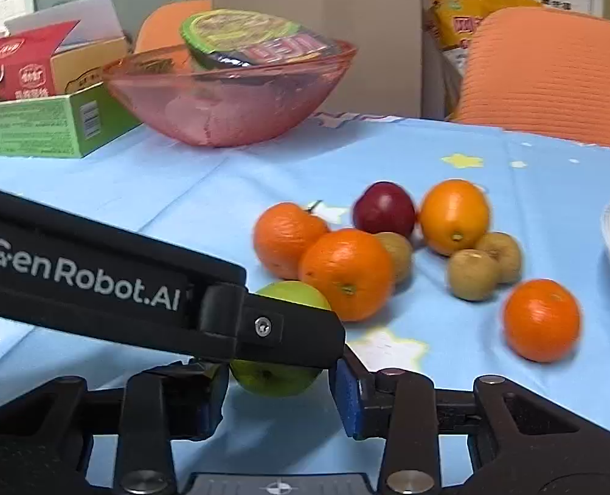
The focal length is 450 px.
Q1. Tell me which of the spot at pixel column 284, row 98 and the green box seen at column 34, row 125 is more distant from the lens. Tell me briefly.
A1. Looks like the green box seen at column 34, row 125.

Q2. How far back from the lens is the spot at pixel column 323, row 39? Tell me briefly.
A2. 17.8 inches, roughly.

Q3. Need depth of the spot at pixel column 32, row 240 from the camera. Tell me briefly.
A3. Around 2.4 inches.

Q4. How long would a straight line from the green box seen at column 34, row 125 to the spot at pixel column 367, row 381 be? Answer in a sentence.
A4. That's roughly 18.7 inches.

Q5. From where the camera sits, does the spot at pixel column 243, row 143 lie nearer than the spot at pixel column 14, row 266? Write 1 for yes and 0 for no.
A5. 0

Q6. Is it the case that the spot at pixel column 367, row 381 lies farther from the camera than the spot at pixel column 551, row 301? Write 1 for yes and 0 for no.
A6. 0

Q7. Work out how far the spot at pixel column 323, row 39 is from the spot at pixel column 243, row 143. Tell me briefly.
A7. Just about 6.0 inches.

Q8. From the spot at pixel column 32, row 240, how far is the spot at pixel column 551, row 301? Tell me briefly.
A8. Estimated: 7.4 inches.

